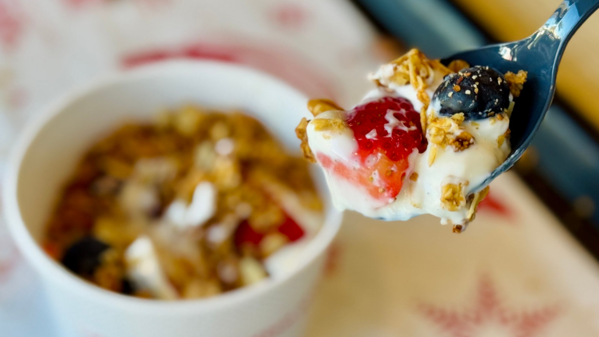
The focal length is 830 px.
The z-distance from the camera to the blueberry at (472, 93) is 0.154 m.
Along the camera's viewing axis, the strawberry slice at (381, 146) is 0.154 m out.
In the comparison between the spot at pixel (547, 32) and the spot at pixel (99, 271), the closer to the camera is the spot at pixel (547, 32).
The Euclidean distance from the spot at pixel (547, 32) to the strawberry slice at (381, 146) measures 0.042 m.
